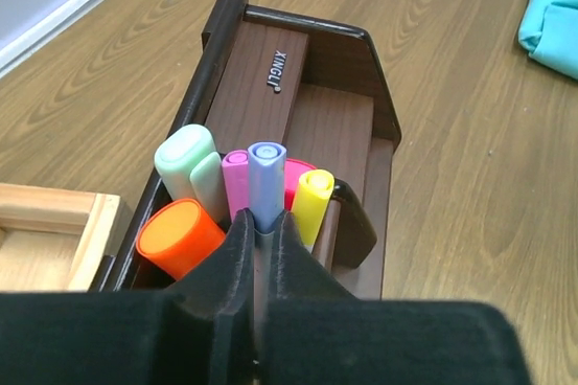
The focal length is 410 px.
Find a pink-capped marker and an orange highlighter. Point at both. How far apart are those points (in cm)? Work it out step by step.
Pink-capped marker: pixel (234, 164), depth ≈ 14.0 cm
Orange highlighter: pixel (181, 235), depth ≈ 14.0 cm
Offset in the image plane ≈ 3.0 cm
Depth offset = 14.0 - 14.0 = 0.0 cm
Distance = sqrt(offset in the image plane^2 + depth offset^2) = sqrt(3.0^2 + 0.0^2) = 3.0 cm
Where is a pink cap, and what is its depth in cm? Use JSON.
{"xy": [295, 167], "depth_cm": 15.8}
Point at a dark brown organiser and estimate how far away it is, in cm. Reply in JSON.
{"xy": [324, 105], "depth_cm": 25.8}
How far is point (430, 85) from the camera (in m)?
0.39
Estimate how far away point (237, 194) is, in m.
0.14
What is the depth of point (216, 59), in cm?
20.3
